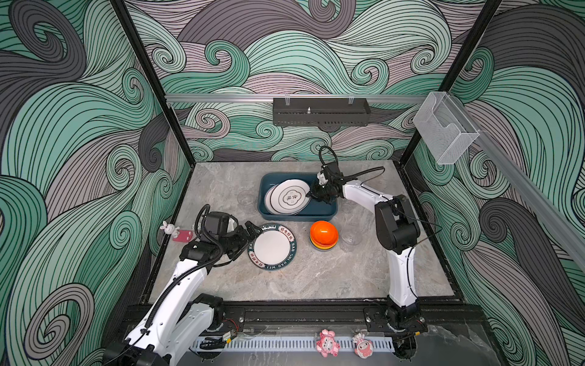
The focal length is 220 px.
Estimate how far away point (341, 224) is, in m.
1.002
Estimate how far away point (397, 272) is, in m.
0.605
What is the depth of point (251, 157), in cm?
125.5
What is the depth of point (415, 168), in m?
1.190
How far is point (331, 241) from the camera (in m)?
0.867
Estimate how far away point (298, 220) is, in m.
0.987
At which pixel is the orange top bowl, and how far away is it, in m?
(323, 233), 0.920 m
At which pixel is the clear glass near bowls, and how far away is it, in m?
(348, 240), 0.941 m
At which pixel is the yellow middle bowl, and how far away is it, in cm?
(316, 245), 86.9 cm
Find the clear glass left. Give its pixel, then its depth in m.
(247, 201), 1.044 m
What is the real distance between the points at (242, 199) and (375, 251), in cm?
61.9
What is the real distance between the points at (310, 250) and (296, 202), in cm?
22.3
